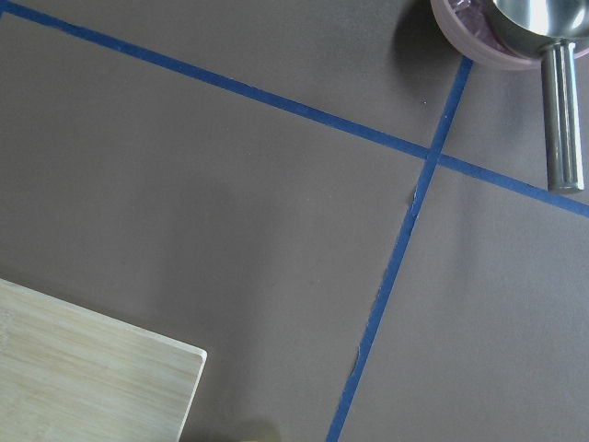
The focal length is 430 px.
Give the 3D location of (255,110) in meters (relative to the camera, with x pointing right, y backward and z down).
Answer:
(-0.035, -0.372, -0.095)

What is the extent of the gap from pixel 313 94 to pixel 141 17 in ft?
0.54

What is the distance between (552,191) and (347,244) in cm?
16.2

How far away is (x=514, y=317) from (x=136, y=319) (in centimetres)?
33.1

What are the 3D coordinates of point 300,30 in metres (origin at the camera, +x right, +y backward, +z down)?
(0.004, -0.372, -0.165)

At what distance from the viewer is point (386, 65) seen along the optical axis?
14.66 inches

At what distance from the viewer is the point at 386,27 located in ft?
1.22

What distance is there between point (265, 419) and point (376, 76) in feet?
1.03

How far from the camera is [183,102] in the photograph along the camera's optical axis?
0.37m

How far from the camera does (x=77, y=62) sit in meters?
0.37

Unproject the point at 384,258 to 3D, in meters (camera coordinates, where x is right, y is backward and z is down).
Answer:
(0.077, -0.372, 0.034)

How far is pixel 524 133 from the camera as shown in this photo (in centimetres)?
37.3

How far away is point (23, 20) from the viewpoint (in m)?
0.37

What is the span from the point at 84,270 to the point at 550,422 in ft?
1.41

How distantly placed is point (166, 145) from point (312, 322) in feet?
0.66

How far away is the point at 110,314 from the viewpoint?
37.1 cm

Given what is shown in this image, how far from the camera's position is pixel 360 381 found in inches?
14.66

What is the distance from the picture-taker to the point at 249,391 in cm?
37.2
